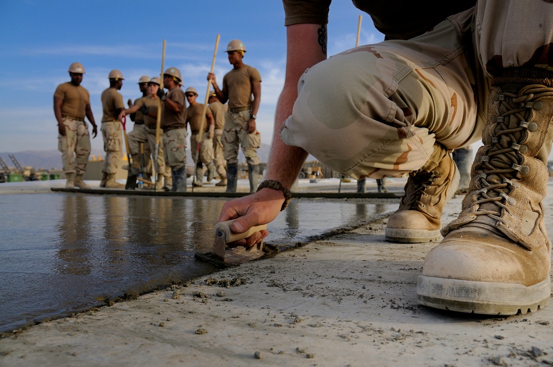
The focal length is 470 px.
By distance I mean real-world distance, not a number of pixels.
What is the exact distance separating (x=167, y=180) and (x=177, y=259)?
8.36 meters

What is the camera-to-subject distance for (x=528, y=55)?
1.13 metres

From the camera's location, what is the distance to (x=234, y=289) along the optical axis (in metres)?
1.12

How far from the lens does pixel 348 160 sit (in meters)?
1.32

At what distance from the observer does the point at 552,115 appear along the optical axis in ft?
3.87

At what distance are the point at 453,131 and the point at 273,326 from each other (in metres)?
1.05

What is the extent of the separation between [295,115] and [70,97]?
8.28 metres

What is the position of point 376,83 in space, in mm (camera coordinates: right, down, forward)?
(261, -263, 1227)

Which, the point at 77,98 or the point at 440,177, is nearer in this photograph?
the point at 440,177

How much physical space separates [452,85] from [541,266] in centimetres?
62

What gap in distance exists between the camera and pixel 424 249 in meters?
1.72

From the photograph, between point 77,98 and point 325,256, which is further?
point 77,98

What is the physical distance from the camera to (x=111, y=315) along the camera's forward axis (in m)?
0.91

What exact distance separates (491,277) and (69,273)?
41.5 inches

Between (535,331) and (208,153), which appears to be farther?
(208,153)

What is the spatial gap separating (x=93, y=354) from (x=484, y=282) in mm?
722

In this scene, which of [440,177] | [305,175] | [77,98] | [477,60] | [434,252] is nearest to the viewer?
[434,252]

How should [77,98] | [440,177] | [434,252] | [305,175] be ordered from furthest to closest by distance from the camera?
[305,175]
[77,98]
[440,177]
[434,252]

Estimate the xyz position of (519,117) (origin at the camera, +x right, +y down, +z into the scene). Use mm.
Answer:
(603, -165, 1166)

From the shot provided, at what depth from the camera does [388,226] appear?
75.3 inches

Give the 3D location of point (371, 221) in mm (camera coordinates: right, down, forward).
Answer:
(542, 214, 2670)

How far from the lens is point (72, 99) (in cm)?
853

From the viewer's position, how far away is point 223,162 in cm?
1148
